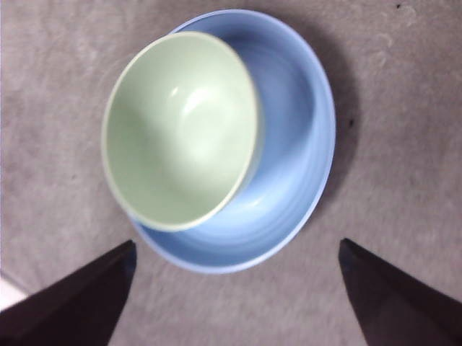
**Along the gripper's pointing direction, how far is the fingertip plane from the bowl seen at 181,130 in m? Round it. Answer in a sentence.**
In the pointing direction, the distance still to close between the jaws and the bowl seen at 181,130 is 0.18 metres.

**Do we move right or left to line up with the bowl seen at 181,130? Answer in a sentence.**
With the gripper as reference, the bowl seen at 181,130 sits to the left.

